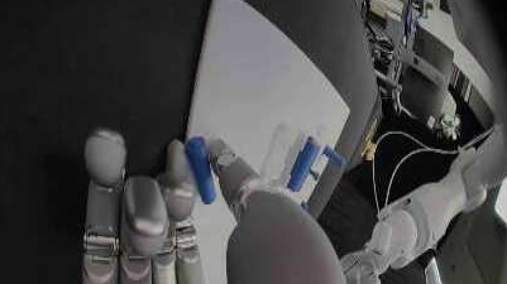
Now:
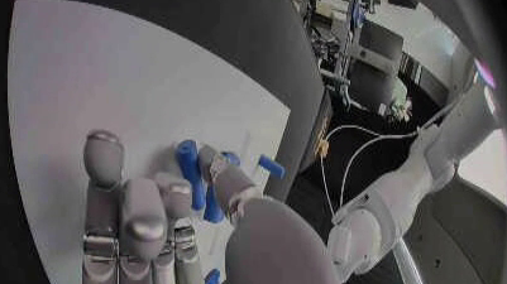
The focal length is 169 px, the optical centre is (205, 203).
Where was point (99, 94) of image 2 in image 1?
[252, 72]
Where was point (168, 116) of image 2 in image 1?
[283, 99]
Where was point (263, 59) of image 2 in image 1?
[336, 65]
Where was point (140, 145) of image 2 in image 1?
[265, 115]
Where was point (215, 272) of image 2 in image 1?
hidden
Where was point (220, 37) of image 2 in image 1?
[315, 47]
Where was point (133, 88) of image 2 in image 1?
[270, 75]
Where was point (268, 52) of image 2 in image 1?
[340, 59]
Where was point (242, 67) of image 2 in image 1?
[323, 70]
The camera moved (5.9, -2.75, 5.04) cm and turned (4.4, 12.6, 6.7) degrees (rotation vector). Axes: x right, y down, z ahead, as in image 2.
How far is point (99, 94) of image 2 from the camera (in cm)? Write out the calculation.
In image 1: (252, 72)
Lens distortion: too large to triangulate
Estimated depth ≈ 7.4 cm
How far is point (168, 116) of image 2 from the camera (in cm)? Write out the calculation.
In image 1: (283, 99)
Lens distortion: too large to triangulate
Estimated depth ≈ 11.2 cm
